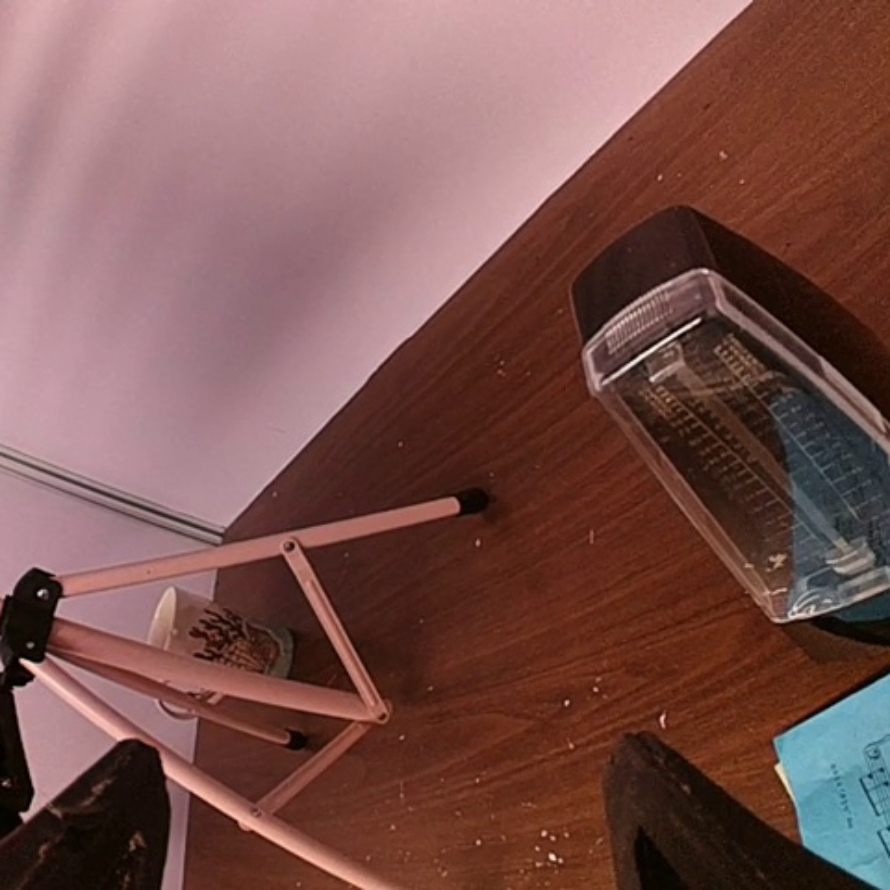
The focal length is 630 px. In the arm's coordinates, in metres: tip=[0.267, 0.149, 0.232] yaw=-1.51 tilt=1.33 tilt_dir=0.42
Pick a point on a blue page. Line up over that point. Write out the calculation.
Blue page: pixel (872, 768)
Going straight down, the gripper lands at: (834, 773)
Offset right in the image ~ 0.017 m
Offset up in the image ~ -0.005 m
Image right, in the arm's axes = (cos(yaw), sin(yaw)) = (cos(-1.51), sin(-1.51)) = (0.061, -0.998)
Image up, in the arm's axes = (-sin(yaw), cos(yaw)) = (0.998, 0.061)
Move = offset right * image right + offset up * image up = 0.017 * (0.061, -0.998) + (-0.005) * (0.998, 0.061) = (-0.004, -0.017) m
Goal = tip + move = (0.267, 0.149) + (-0.004, -0.017) = (0.263, 0.132) m
Distance to move = sqrt((-0.004)**2 + (-0.017)**2) = 0.017 m
Lined up before the move (within 0.02 m)? 0.017 < 0.02, so yes
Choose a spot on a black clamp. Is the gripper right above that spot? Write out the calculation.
Black clamp: pixel (26, 612)
Going straight down, the gripper lands at: (834, 773)
Offset right in the image ~ -0.262 m
Offset up in the image ~ 0.114 m
Image right, in the arm's axes = (cos(yaw), sin(yaw)) = (cos(-1.51), sin(-1.51)) = (0.061, -0.998)
Image up, in the arm's axes = (-sin(yaw), cos(yaw)) = (0.998, 0.061)
Move = offset right * image right + offset up * image up = -0.262 * (0.061, -0.998) + 0.114 * (0.998, 0.061) = (0.098, 0.268) m
Goal = tip + move = (0.267, 0.149) + (0.098, 0.268) = (0.365, 0.417) m
Distance to move = sqrt(0.098**2 + 0.268**2) = 0.285 m
Lined up (within 0.02 m)? 0.285 >= 0.02, so no
